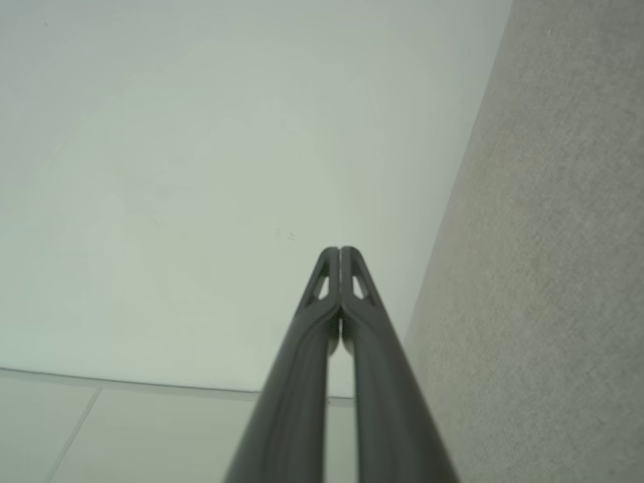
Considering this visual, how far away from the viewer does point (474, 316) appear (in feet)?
0.982

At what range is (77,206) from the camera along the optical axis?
69.1 centimetres

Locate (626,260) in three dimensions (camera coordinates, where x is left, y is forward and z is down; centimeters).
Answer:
(-14.3, 14.4, 0.9)

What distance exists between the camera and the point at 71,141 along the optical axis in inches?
24.00

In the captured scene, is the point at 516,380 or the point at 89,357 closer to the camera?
the point at 516,380

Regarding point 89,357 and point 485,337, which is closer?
point 485,337

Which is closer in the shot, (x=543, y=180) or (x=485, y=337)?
(x=543, y=180)

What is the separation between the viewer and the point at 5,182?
2.189 ft

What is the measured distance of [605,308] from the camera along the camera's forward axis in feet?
0.507

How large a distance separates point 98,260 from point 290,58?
2.049 ft

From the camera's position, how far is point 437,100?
526 millimetres

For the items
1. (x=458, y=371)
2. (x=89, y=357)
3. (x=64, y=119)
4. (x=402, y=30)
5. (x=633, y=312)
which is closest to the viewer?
(x=633, y=312)

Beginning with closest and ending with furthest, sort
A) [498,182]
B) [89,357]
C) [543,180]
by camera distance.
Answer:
[543,180]
[498,182]
[89,357]

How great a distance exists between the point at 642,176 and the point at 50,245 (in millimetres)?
975

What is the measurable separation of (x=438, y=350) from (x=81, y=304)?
2.916 ft

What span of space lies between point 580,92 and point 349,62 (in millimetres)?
394

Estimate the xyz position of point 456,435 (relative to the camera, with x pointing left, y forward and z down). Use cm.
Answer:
(-13.3, 31.8, 19.2)

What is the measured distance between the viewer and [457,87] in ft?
1.673

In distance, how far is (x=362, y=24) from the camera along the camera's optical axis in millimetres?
474

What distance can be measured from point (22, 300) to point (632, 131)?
1.215m

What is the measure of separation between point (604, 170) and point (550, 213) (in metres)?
0.045

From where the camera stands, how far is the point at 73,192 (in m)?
0.671

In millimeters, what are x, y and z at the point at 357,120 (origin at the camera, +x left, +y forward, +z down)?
(-61, 557, -206)
